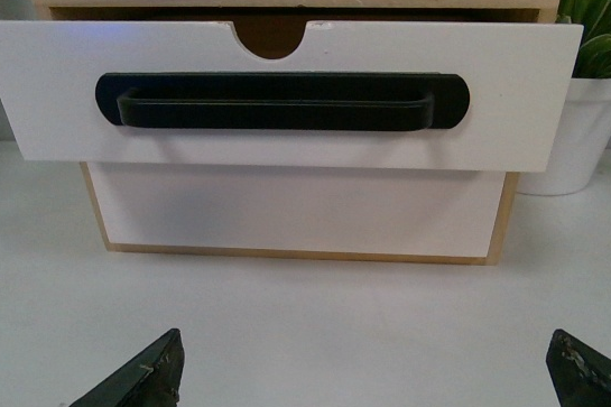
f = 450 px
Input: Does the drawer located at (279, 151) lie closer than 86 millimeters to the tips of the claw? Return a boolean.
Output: False
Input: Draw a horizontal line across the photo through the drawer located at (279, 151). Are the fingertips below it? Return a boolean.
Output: True
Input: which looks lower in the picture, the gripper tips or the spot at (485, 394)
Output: The spot at (485, 394)
